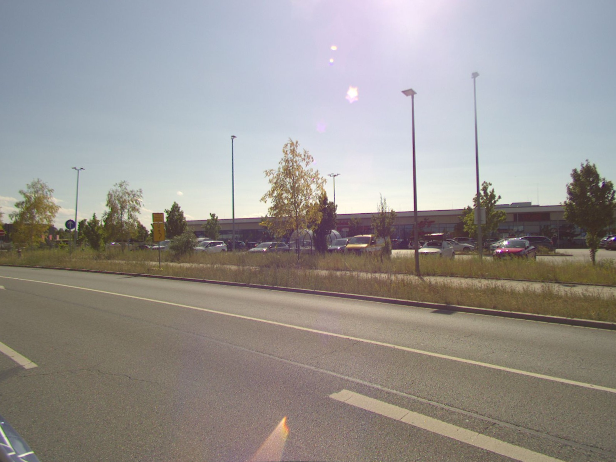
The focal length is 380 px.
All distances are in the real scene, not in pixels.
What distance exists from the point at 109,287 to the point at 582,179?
20335 mm

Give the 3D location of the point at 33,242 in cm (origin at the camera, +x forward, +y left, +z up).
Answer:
(3911, 2843, -118)

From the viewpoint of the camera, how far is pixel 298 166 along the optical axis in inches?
857

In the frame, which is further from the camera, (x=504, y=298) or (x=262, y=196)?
(x=262, y=196)

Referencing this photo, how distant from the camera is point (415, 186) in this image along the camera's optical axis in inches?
607

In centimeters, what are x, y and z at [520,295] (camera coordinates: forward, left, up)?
(972, -530, -156)

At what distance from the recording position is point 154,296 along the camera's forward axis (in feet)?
34.5

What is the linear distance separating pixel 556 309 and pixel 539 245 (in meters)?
28.3

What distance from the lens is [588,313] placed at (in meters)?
7.72

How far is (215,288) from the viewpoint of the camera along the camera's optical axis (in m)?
12.3

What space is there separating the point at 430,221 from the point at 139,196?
169 feet

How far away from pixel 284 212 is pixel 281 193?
1.43 m

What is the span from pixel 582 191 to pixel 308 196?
1311 cm

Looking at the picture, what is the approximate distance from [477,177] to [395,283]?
12314 millimetres

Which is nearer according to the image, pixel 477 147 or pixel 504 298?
pixel 504 298

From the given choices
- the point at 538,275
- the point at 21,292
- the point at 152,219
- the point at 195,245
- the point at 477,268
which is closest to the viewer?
the point at 21,292

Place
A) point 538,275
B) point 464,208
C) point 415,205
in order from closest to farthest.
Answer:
point 538,275
point 415,205
point 464,208

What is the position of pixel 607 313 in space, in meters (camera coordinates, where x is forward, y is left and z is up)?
(7.18, -5.49, -1.48)

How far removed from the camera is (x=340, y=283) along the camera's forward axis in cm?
1160

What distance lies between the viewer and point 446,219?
68.7m

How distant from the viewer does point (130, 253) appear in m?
30.3

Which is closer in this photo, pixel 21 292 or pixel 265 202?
pixel 21 292

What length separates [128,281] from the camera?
14.6 meters
